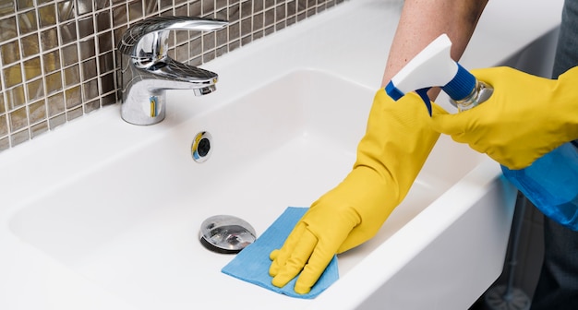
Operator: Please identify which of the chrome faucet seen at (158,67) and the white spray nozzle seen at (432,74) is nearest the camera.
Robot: the white spray nozzle
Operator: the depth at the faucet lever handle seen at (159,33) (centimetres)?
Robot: approx. 158.4 centimetres
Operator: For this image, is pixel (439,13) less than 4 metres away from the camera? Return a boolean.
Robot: true
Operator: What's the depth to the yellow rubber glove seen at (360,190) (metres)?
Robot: approx. 1.555 metres
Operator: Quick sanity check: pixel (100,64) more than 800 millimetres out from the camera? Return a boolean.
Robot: true
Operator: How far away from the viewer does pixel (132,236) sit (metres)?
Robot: approx. 1.616 metres
